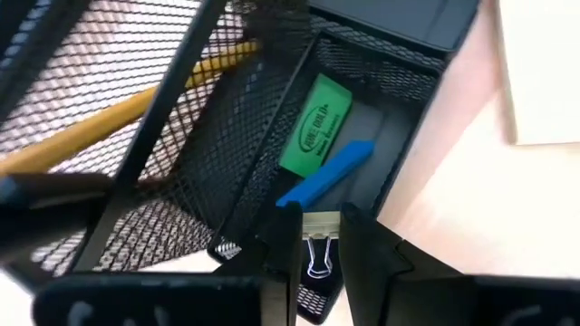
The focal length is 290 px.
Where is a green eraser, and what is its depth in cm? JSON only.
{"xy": [327, 107], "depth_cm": 14.0}
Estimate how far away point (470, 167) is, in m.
0.133
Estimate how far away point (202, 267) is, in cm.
15.8
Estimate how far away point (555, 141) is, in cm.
11.9
